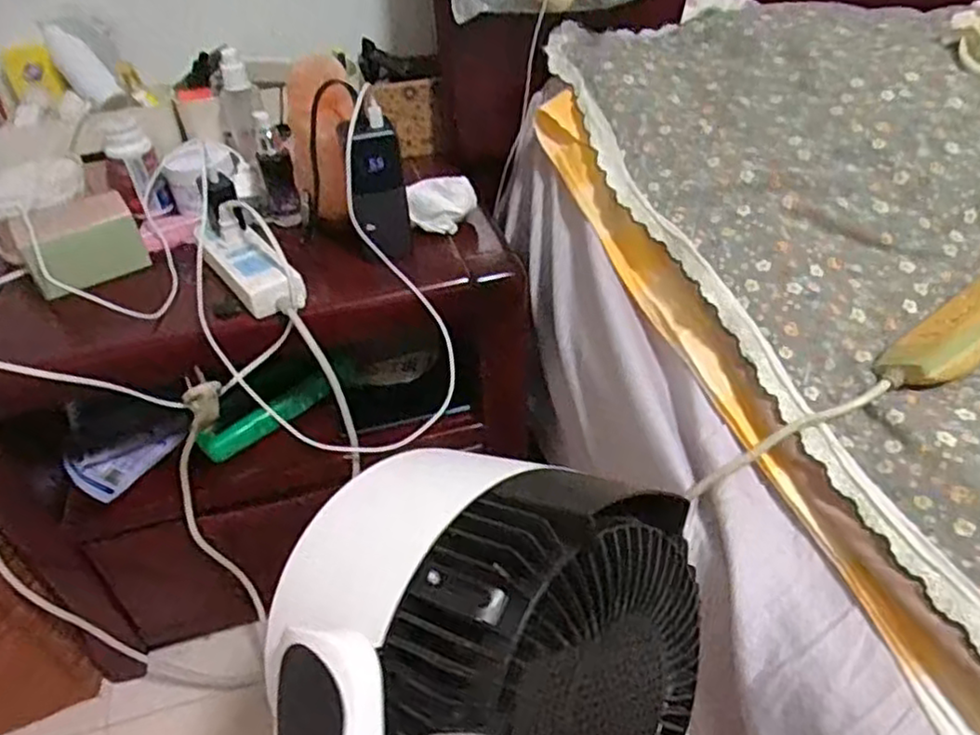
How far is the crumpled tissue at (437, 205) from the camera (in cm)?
77.6
